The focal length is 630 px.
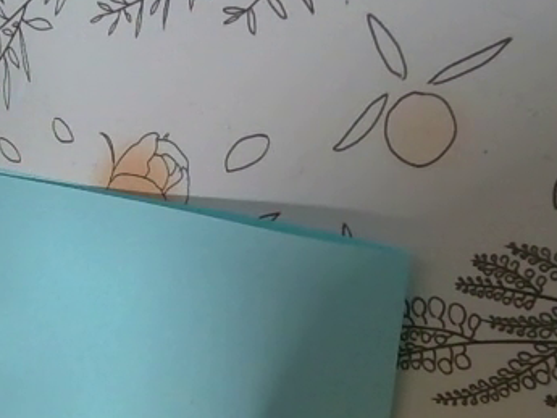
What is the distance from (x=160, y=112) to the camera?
10.2 centimetres

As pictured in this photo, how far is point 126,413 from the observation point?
4.22 inches

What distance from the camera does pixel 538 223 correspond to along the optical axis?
7.4 cm

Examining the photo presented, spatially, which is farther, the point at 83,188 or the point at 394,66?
the point at 83,188

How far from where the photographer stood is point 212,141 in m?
0.097

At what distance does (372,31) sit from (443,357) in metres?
0.043

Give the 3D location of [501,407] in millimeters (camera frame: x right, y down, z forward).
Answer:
(27, 24, 76)

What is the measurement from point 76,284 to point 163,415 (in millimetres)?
29

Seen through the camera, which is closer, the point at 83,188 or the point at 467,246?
the point at 467,246

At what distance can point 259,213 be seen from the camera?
0.306 ft

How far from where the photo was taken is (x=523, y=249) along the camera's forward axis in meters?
0.075

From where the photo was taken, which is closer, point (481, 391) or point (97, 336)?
point (481, 391)

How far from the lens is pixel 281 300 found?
0.297 ft

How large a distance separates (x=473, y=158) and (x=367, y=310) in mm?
24

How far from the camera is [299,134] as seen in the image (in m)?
0.090

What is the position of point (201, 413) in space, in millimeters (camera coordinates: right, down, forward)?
(-13, 33, 99)

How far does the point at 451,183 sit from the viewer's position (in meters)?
0.079

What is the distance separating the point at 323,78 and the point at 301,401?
45mm

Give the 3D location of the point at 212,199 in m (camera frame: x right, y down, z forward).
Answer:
(-0.010, -0.001, 0.097)
